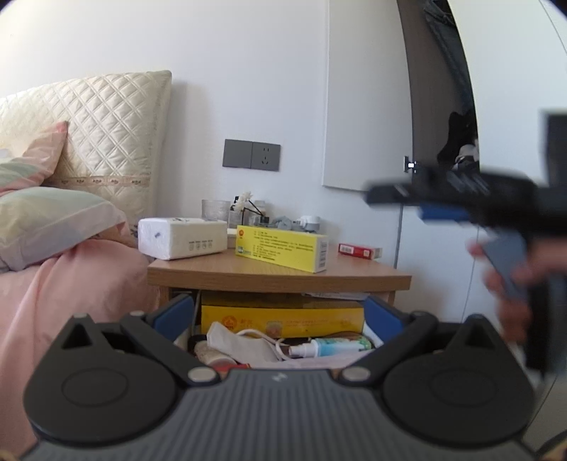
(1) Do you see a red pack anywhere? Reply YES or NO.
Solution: YES.
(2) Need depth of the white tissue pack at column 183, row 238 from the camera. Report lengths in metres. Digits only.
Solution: 0.37
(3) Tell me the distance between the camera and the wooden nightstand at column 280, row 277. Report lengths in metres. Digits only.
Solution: 0.35
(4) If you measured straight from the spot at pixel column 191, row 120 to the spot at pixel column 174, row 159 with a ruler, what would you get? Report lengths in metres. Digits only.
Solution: 0.13
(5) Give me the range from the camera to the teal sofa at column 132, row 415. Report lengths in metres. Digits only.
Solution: Not in the image.
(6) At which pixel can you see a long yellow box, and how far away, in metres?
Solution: column 282, row 248, 0.40 m
